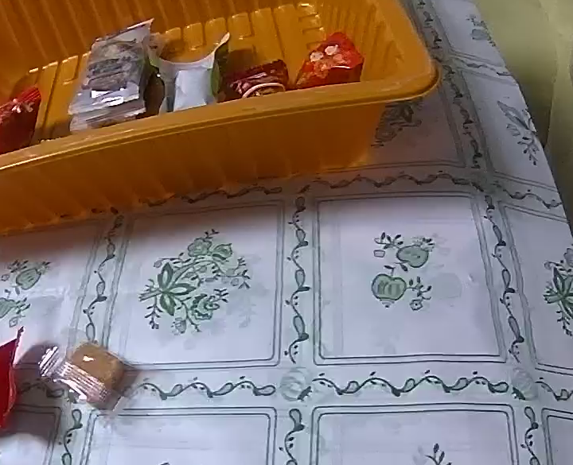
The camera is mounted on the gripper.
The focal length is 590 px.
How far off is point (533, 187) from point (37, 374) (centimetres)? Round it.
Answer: 25
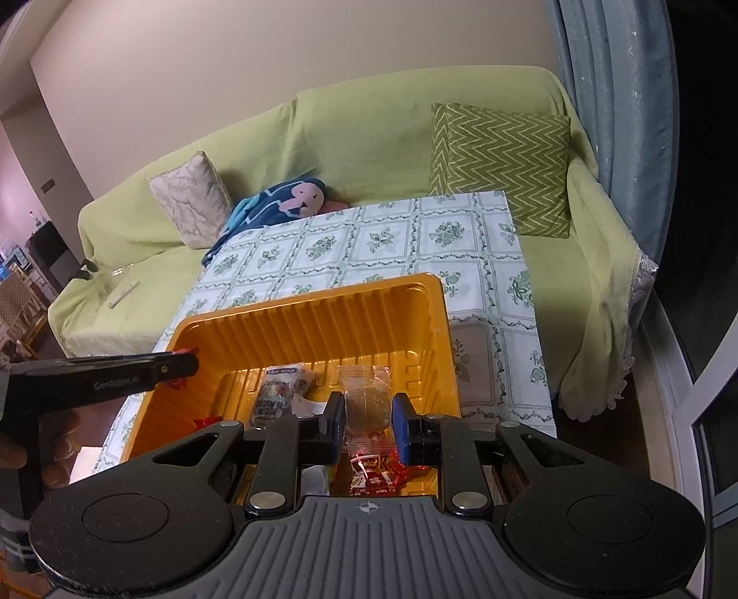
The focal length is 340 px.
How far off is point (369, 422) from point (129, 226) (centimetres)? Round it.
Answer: 208
